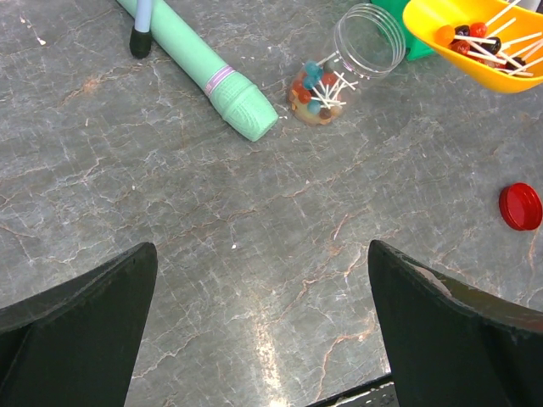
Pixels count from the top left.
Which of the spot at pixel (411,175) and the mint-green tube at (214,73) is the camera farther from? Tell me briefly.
It would be the spot at pixel (411,175).
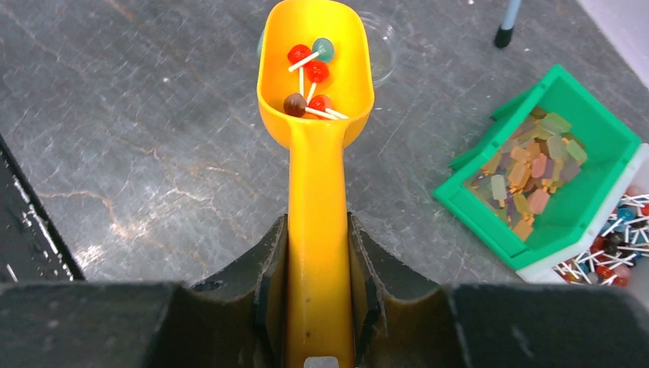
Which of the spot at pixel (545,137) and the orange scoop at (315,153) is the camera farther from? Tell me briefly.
It would be the spot at pixel (545,137).
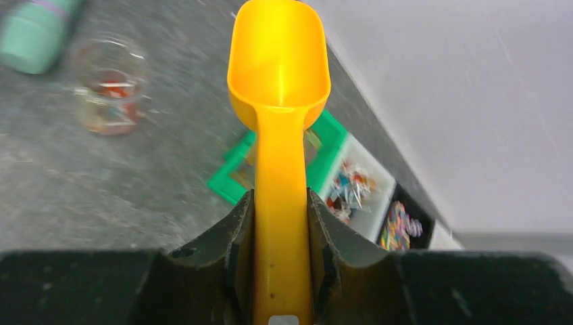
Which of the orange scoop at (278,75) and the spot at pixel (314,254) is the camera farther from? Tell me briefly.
It would be the orange scoop at (278,75).
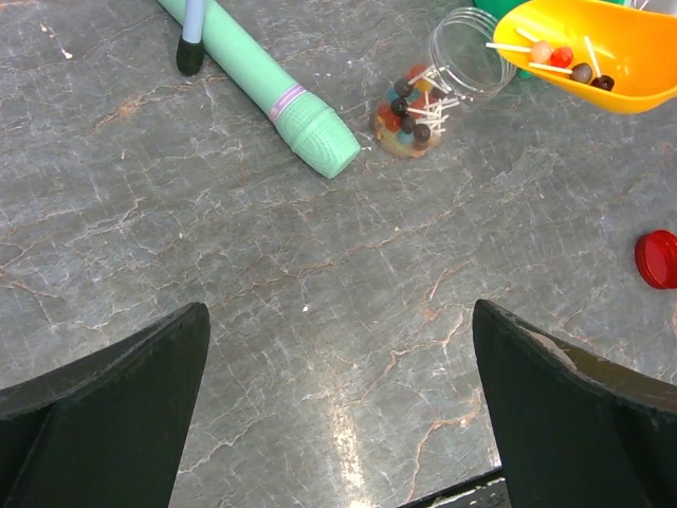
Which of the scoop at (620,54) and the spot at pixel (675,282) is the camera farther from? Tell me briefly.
It would be the spot at pixel (675,282).
